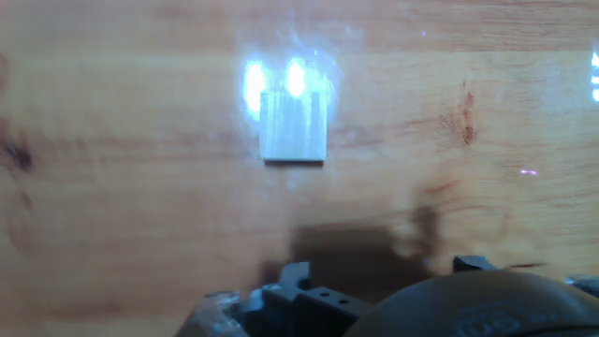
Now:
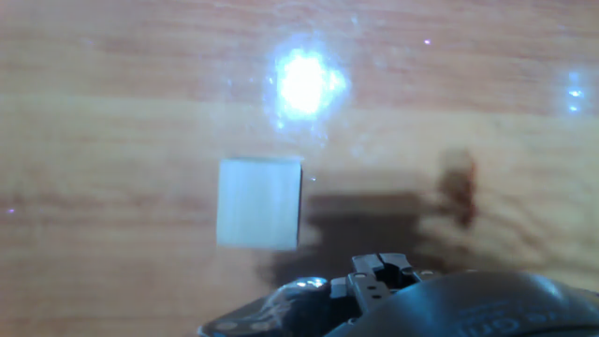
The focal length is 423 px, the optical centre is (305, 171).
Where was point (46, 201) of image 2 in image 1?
[106, 143]
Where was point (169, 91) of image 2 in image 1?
[209, 44]
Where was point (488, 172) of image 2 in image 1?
[483, 102]
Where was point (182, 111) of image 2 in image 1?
[220, 61]
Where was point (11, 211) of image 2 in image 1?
[75, 153]
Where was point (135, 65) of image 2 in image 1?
[179, 23]
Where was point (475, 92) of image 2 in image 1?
[469, 34]
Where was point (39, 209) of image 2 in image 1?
[100, 150]
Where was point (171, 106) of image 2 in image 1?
[211, 57]
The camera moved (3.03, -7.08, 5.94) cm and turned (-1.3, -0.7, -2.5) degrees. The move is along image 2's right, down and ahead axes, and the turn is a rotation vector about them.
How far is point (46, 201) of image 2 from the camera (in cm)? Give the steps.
Match in image 1: (106, 143)
Lens distortion: small
Without the rotation = (106, 143) rotated by (1.3, 0.7, 2.5) degrees = (113, 125)
Shift in y = 125 - 201 = -76 px
Pixels from centre = 125 - 171 = -46 px
Depth = (focal length × move down - pixels from centre × move ahead) / shift = (423 × (-7.08) - (-46) × 5.94) / (-76) = (-2994.84 - (-273.24)) / (-76) = -2721.6 / (-76) = 35.8 cm
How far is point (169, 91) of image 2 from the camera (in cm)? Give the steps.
Match in image 1: (209, 44)
Lens distortion: small
Without the rotation = (209, 44) rotated by (1.3, 0.7, 2.5) degrees = (220, 30)
Shift in y = 30 - 91 = -61 px
Pixels from centre = 30 - 171 = -141 px
Depth = (focal length × move down - pixels from centre × move ahead) / shift = (423 × (-7.08) - (-141) × 5.94) / (-61) = (-2994.84 - (-837.54)) / (-61) = -2157.3 / (-61) = 35.4 cm
